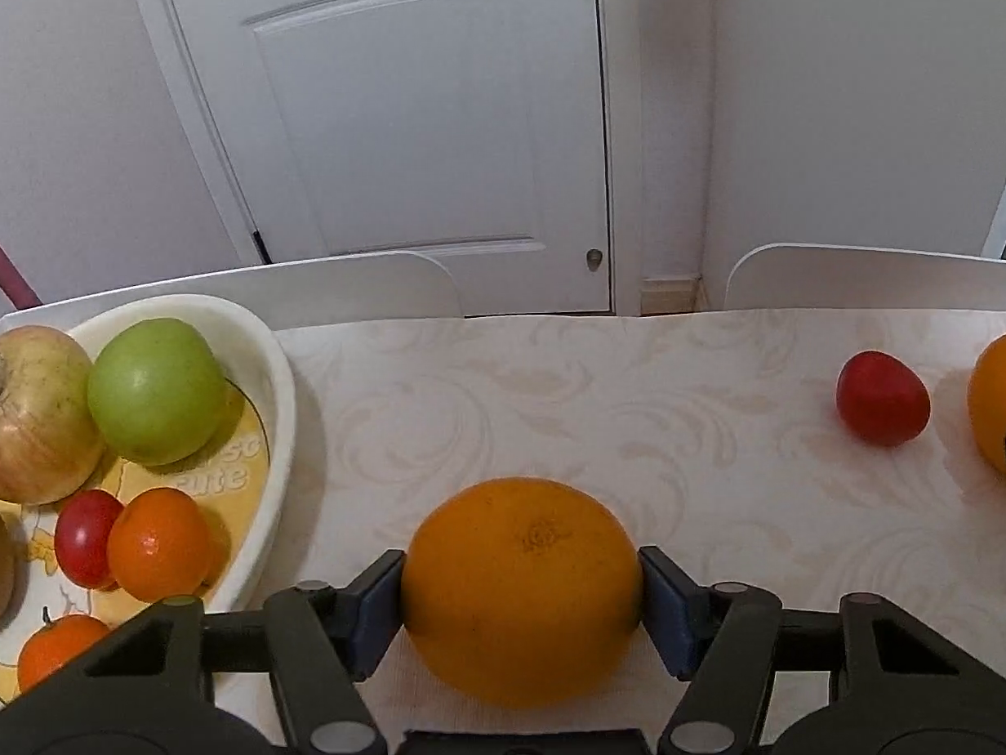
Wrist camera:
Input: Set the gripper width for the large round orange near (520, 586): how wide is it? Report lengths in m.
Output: 0.052 meters
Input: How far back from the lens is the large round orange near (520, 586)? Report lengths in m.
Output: 0.119 meters
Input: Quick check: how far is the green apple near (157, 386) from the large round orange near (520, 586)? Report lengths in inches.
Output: 5.6 inches
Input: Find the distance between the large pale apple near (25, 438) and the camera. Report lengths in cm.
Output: 16.1 centimeters
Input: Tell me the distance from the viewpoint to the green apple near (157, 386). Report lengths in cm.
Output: 17.6 centimeters
